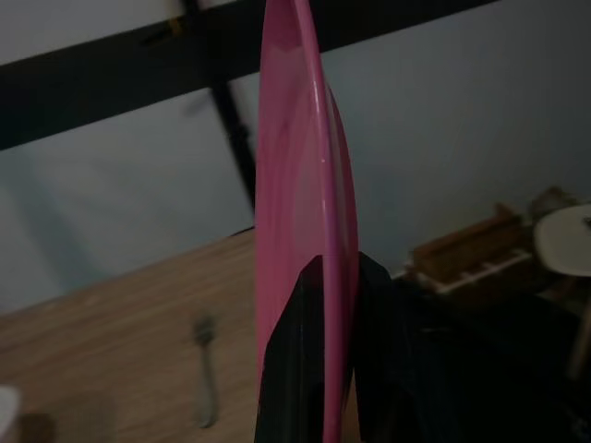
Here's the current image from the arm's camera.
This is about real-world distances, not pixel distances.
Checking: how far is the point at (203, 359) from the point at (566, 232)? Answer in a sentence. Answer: The estimated distance from the point at (566, 232) to the point at (203, 359) is 91.0 cm.
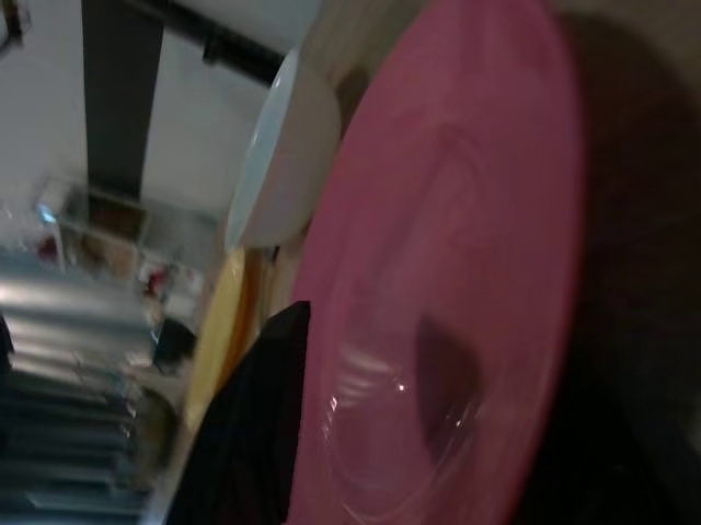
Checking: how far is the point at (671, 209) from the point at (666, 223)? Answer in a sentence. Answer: The estimated distance from the point at (666, 223) to the point at (671, 209) is 0.3 cm.
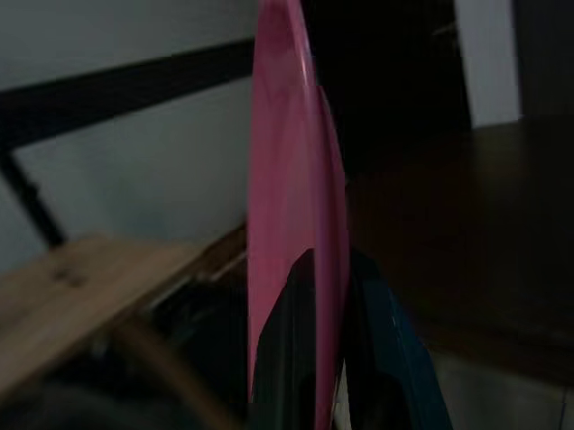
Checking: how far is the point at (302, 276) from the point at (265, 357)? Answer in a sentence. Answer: The estimated distance from the point at (265, 357) to the point at (302, 276) is 2.0 cm.
